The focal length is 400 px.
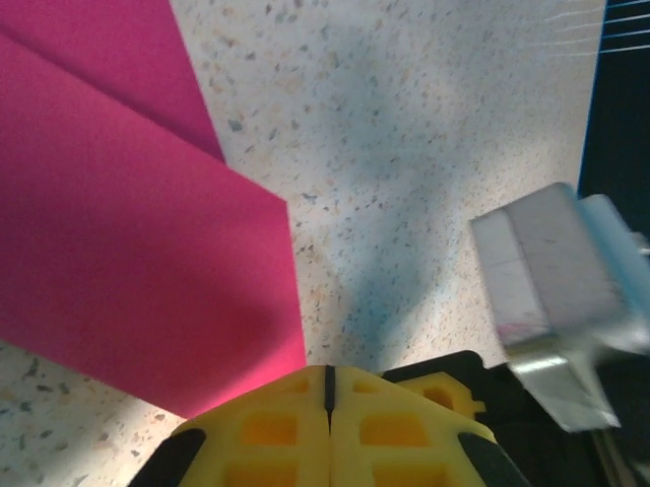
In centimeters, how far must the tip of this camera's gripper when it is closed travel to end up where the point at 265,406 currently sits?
2.5

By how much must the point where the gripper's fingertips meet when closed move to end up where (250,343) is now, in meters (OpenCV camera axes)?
(-0.022, -0.007, 0.016)

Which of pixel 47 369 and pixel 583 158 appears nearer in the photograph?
pixel 47 369

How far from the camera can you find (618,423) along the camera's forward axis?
6.5cm

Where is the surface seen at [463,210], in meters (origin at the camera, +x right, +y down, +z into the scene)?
(0.080, -0.019, 0.227)

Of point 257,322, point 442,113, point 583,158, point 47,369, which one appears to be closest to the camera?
point 47,369

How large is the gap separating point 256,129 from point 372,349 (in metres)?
0.11

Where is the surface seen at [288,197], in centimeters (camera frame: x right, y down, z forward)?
(-1.1, -1.4, 11.7)

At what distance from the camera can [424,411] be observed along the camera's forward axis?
70 millimetres

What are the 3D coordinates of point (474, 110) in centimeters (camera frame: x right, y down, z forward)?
(8.2, -7.3, 21.5)

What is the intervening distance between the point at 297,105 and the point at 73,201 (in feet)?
0.22

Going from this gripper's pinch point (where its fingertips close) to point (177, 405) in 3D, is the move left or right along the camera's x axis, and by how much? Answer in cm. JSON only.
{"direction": "left", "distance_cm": 3.7}

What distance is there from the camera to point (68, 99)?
6.6cm

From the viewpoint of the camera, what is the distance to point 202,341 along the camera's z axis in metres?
0.10

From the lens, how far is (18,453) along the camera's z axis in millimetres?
74

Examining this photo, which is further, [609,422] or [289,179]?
[289,179]

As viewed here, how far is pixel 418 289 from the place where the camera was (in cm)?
19.8

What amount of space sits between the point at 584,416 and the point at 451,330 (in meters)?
0.18

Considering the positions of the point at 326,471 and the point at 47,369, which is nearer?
the point at 326,471

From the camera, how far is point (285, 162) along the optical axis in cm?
11.4

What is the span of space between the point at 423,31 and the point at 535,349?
0.14m

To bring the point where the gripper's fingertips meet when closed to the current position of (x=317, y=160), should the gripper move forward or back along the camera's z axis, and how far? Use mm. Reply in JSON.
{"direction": "forward", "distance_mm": 31}

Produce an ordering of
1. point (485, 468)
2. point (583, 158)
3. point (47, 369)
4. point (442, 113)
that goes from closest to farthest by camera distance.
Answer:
point (485, 468) < point (47, 369) < point (442, 113) < point (583, 158)

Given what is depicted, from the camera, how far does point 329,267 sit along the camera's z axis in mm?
138

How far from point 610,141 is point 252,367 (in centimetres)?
63.1

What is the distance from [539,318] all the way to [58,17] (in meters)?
0.10

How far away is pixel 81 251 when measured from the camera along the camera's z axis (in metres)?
0.07
